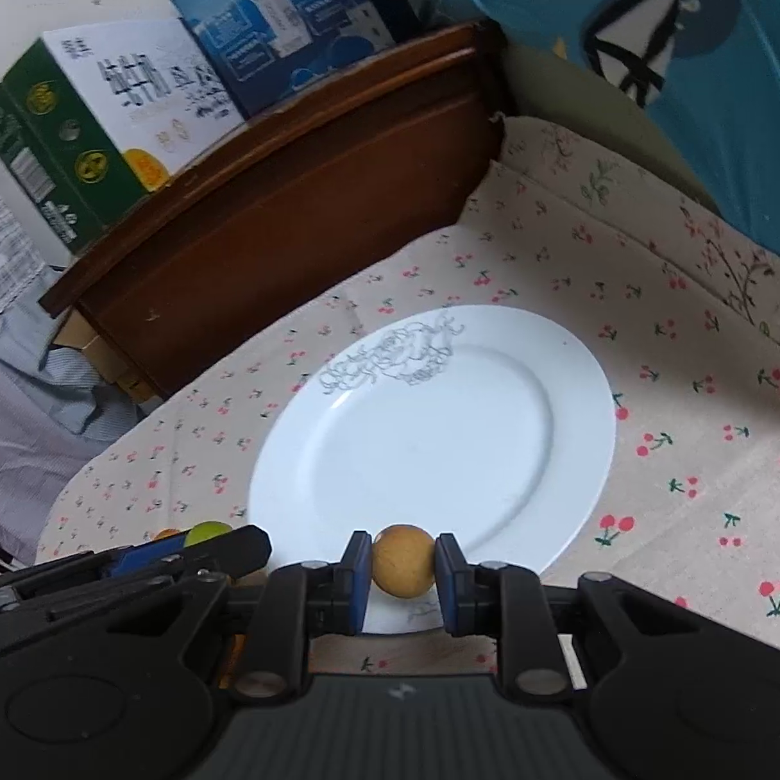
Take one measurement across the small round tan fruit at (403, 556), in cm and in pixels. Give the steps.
Real size ~ 2.3 cm
Endpoints: (403, 525), (403, 598)
Apparent size = 598 - 525 = 73 px
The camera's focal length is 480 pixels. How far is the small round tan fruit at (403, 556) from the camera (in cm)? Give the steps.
Depth = focal length * real size / apparent size = 480 * 2.3 / 73 = 15.1 cm
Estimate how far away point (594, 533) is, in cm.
18.6
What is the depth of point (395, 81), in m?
0.295
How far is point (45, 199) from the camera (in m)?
0.310
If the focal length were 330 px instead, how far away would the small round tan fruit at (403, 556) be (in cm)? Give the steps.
Depth = focal length * real size / apparent size = 330 * 2.3 / 73 = 10.4 cm
